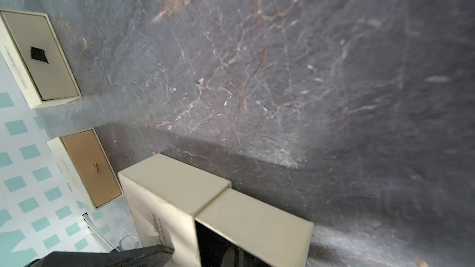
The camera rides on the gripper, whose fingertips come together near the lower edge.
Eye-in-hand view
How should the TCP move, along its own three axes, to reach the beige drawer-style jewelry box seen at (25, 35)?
left by 207 millimetres, up by 108 millimetres, forward by 143 millimetres
